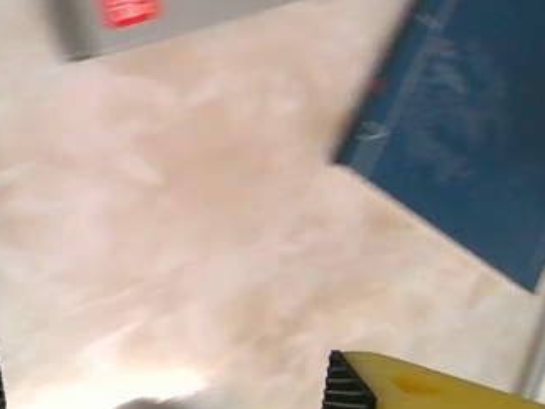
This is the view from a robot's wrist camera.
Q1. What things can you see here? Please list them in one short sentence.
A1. I can see a dark blue book-like object, part of a grey object with a red patch, and a yellow and black gripper finger on a mottled beige surface.

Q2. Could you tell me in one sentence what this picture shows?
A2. It is a slightly blurry view of a shiny, marbled beige surface with a dark blue book-like item on the right, a grey item with a red patch at the top, and a yellow and black gripper finger at the bottom.

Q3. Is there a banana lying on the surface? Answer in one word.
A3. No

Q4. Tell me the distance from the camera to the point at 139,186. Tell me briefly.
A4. 226 mm from the camera.

